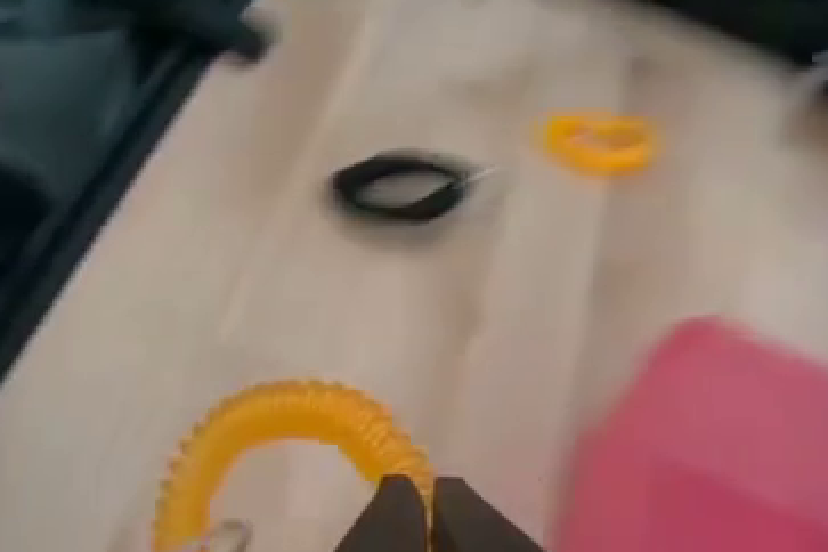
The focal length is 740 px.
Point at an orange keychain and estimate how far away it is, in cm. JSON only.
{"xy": [601, 142], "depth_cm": 35.8}
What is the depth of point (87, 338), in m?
0.255
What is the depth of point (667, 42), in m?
0.419
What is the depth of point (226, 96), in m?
0.324
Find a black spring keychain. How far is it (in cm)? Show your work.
Location: (359, 183)
Opposite edges: (331, 187), (471, 187)
Size in pixels = 471 - 331 = 140 px
True size: about 5.9 cm
Depth = focal length * true size / size in pixels = 740 * 5.9 / 140 = 31.2 cm
